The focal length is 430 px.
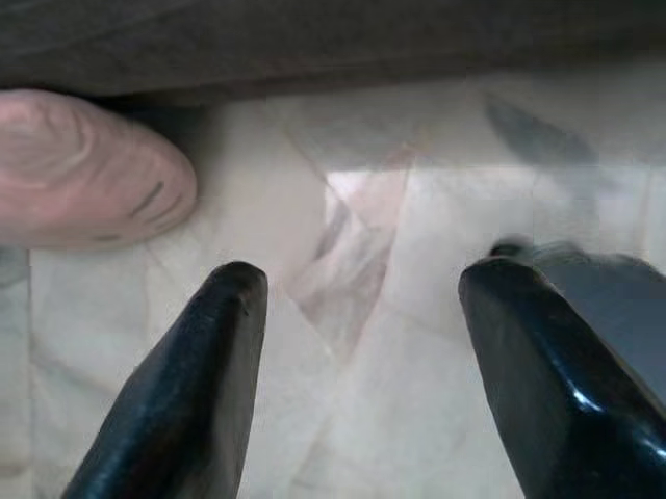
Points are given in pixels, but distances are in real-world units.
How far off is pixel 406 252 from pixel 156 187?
37.0cm

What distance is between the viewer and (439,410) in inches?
24.47

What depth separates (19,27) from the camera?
367mm

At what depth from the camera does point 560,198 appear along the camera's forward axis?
58.6 cm

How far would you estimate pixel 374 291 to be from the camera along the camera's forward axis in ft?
2.112

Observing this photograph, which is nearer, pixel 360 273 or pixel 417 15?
pixel 417 15

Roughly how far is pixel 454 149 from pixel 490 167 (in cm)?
5.8

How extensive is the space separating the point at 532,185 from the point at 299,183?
34.2 centimetres

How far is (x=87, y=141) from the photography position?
0.478m

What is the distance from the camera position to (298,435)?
66.9cm

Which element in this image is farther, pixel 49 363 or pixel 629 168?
pixel 49 363

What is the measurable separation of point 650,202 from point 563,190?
0.354 ft

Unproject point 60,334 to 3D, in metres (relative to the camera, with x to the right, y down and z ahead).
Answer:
(-0.527, 0.165, 0.815)

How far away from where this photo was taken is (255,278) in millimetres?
89

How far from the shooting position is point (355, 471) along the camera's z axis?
2.131 ft

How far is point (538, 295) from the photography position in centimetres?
7.6

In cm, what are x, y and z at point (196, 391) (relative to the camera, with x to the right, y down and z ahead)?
(-1.9, 1.9, 5.7)

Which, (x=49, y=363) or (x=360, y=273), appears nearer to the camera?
(x=360, y=273)

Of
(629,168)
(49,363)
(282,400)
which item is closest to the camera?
(629,168)

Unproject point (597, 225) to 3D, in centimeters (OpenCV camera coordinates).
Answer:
(35.5, -3.1, 57.6)

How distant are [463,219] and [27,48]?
538mm

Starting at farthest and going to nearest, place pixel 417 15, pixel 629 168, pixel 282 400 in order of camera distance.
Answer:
pixel 282 400
pixel 629 168
pixel 417 15

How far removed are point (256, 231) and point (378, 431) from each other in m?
0.362
